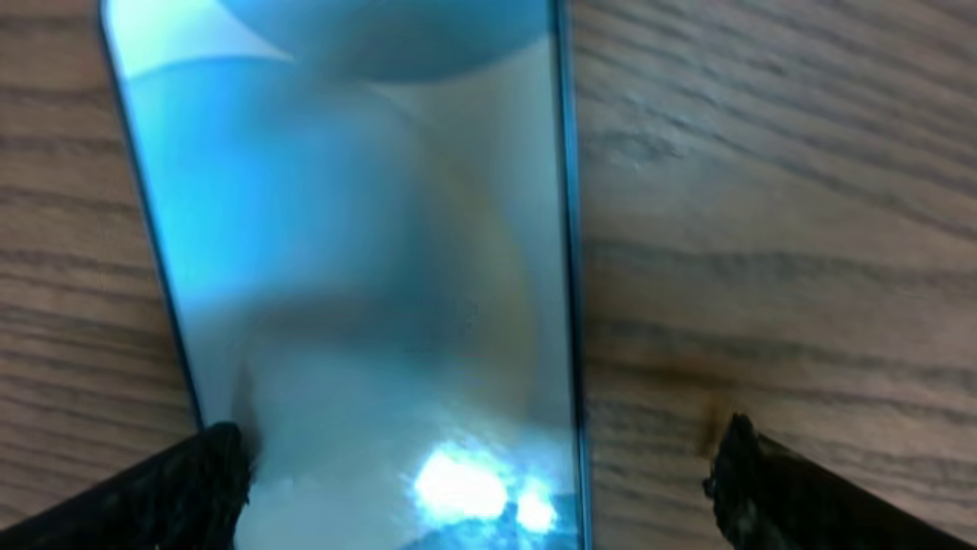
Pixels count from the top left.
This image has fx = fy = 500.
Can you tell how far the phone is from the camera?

0.081 m.

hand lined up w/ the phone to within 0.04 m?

No.

